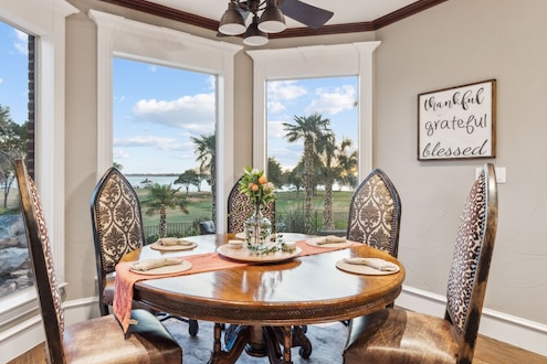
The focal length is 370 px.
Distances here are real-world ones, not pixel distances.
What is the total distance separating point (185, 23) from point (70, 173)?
1768 mm

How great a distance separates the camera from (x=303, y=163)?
3930mm

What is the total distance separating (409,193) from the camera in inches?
138

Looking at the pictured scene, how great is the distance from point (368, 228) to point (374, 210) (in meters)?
0.15

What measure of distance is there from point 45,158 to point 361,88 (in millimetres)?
2948

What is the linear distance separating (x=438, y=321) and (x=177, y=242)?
4.94 feet

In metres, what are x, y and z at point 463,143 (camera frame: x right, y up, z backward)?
(1.51, 0.31, -3.07)

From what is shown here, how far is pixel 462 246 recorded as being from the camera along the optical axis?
1.68 metres

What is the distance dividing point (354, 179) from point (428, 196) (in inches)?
29.7

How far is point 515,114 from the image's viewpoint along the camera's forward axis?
9.11 feet

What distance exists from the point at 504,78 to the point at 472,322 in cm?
211

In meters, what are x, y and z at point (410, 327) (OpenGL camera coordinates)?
(0.61, -0.65, -1.70)

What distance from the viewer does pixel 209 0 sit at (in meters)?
3.13

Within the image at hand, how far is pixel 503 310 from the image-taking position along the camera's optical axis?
285 cm

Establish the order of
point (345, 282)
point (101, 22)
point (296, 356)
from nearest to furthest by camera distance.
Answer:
point (345, 282) → point (296, 356) → point (101, 22)

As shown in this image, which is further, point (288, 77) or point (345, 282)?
point (288, 77)

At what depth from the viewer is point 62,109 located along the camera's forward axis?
270cm

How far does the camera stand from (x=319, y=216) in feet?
12.9

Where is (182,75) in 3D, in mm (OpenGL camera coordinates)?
(-898, 1053, -3537)

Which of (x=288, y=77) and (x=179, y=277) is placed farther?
(x=288, y=77)

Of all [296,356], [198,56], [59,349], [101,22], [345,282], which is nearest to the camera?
[59,349]

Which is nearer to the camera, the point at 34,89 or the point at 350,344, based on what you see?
the point at 350,344

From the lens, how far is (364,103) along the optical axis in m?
3.77
